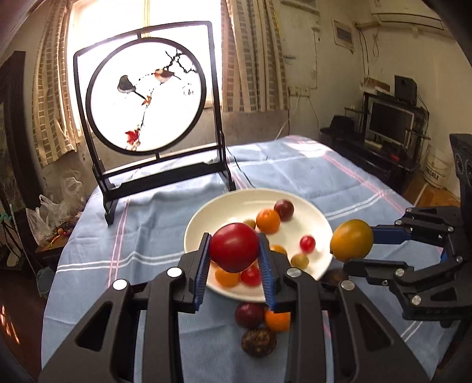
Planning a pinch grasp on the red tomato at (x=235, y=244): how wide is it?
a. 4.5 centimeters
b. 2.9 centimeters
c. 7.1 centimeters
b. 2.9 centimeters
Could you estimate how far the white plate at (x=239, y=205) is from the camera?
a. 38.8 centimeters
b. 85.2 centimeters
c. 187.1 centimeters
a. 38.8 centimeters
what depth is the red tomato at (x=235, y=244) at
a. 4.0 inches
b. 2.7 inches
a. 4.0 inches
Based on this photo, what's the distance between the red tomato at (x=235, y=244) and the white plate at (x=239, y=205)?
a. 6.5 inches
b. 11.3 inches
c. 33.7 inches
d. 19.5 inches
b. 11.3 inches
